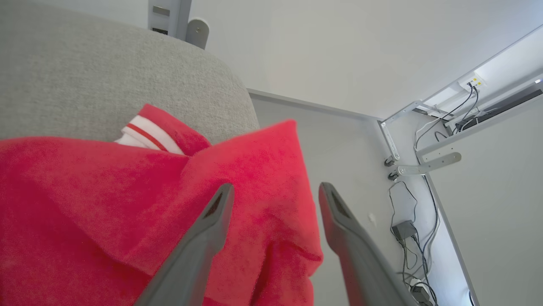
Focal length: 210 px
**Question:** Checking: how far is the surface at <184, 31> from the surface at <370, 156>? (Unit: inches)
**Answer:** 32.7

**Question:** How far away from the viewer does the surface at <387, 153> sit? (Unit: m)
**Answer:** 0.993

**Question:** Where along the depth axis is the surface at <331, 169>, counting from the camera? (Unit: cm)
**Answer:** 77.9

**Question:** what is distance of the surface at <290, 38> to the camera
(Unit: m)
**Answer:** 0.541

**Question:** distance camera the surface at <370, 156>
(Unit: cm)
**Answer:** 91.7

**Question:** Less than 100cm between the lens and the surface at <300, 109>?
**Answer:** yes

